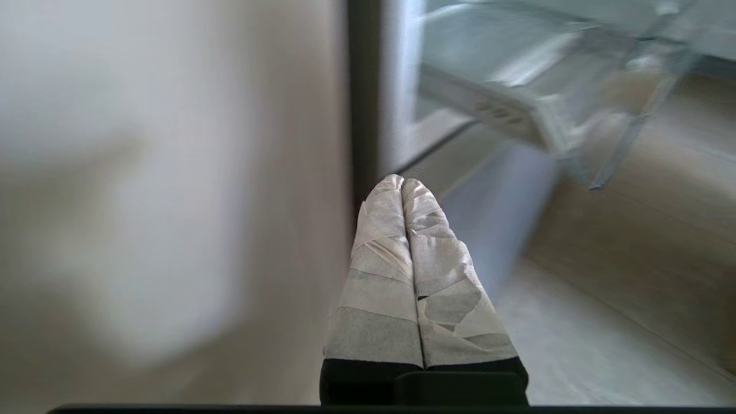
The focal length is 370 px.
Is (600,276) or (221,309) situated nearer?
(221,309)

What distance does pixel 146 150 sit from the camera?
21.8cm

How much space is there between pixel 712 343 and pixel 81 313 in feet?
5.093

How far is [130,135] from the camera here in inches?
8.14

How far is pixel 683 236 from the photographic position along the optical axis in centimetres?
139.7

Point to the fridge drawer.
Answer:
(517,109)

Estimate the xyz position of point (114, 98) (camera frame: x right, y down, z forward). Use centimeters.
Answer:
(-13.2, -5.8, 19.2)

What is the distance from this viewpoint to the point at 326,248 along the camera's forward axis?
0.425m

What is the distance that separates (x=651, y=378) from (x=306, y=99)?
1.293m

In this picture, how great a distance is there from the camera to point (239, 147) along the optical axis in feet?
0.882

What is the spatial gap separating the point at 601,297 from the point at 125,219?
4.598ft

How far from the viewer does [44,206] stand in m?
0.193

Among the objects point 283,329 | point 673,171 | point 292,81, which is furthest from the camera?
point 673,171

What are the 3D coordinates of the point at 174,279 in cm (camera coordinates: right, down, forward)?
(-14.6, 5.2, 28.0)

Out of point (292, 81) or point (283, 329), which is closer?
point (292, 81)

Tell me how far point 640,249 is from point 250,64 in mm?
1572

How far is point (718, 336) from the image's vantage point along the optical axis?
1146mm

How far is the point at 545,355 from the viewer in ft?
3.636
